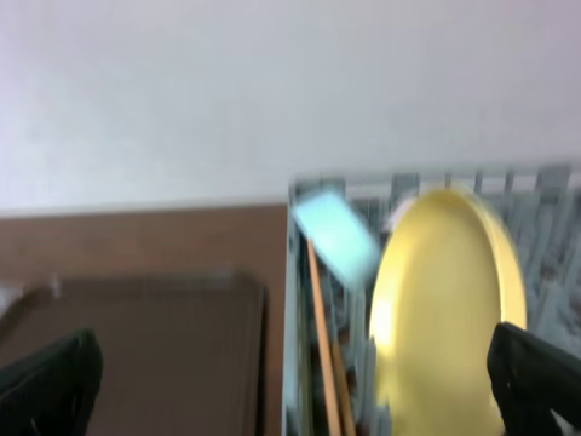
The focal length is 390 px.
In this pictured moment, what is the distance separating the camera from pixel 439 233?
29.3cm

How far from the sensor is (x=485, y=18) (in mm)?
534

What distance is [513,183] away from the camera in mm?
507

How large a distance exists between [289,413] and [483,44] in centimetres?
55.2

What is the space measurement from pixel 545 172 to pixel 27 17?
2.359 feet

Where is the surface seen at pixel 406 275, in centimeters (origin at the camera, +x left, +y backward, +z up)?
(-9.7, -32.9, -4.8)

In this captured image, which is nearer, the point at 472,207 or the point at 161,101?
the point at 472,207

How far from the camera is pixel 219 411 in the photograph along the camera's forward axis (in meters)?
0.334

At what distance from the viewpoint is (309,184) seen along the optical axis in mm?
493

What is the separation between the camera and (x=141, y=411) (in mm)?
338

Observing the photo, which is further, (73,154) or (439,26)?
(73,154)

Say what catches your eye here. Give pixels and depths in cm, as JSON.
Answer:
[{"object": "plate", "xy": [448, 304], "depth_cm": 27.8}]

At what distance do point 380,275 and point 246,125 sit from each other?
353mm

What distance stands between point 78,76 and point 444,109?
0.545 m

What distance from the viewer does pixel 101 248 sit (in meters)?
0.570

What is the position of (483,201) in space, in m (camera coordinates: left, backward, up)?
(-0.253, -0.515, 0.021)

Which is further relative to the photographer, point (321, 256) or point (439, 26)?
point (439, 26)

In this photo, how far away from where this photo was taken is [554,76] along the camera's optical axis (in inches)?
22.42
